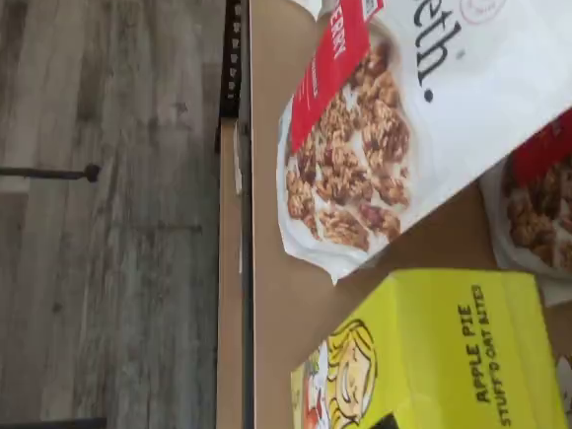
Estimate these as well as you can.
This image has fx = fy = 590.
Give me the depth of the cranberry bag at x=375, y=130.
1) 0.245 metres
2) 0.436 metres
1
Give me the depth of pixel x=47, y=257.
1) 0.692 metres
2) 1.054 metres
2
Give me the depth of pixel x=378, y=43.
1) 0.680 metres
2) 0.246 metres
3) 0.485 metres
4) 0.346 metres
2
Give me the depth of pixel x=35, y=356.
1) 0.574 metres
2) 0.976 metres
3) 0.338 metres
2
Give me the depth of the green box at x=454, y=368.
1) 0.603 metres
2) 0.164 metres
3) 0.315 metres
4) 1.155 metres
2
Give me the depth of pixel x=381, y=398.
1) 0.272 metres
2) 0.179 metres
2
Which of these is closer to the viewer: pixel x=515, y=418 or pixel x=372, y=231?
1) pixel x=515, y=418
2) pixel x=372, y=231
1
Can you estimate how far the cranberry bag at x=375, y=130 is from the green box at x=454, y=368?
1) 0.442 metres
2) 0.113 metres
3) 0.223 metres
2
